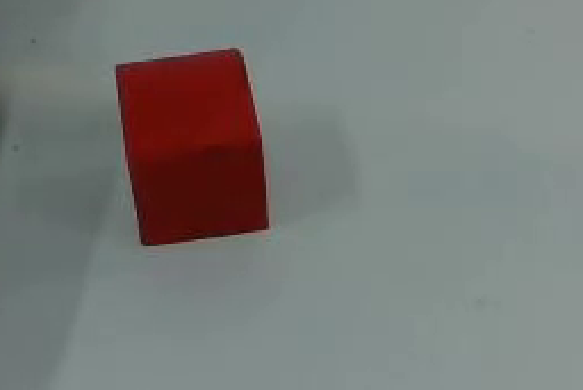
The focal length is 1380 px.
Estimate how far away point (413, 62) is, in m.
0.57
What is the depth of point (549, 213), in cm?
51.6
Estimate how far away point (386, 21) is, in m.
0.59
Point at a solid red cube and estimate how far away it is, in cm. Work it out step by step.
Position in the image: (187, 112)
Endpoints: (181, 58), (205, 235)
Apparent span = sqrt((205 - 181)^2 + (235 - 58)^2) = 179 px
Physical span: about 6.5 cm
Distance = focal length * physical span / apparent span = 1380 * 6.5 / 179 = 50.1 cm
